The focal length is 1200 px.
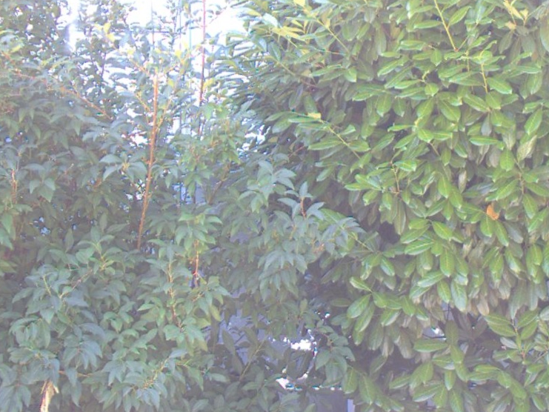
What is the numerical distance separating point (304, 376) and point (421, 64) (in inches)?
50.6

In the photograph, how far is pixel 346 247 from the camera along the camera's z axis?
4240 mm

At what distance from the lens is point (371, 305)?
4.31 m

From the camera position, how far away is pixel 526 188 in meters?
4.09

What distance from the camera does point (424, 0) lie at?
4.16m

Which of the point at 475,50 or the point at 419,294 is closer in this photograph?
the point at 475,50

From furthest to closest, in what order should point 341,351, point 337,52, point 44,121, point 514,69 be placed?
point 341,351
point 337,52
point 44,121
point 514,69

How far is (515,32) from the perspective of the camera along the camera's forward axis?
4.12m

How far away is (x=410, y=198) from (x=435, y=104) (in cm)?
37

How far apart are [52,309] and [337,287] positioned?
1.39 meters

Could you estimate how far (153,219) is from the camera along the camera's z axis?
14.3 feet

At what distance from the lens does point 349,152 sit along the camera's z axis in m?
4.44

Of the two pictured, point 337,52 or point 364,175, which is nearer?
point 364,175

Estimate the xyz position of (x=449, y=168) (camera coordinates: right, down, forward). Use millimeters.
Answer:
(614, -127, 4175)

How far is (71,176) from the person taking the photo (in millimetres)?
4502

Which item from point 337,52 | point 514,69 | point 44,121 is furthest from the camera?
point 337,52

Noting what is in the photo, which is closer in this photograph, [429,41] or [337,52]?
[429,41]

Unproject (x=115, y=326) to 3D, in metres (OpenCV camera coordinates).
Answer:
(-0.53, 0.38, 4.05)

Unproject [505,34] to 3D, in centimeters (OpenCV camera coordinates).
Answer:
(82, -58, 419)

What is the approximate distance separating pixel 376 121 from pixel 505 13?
2.23ft

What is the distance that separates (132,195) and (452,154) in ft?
3.84

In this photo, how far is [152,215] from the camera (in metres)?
4.39

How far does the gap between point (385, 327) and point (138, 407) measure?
107cm
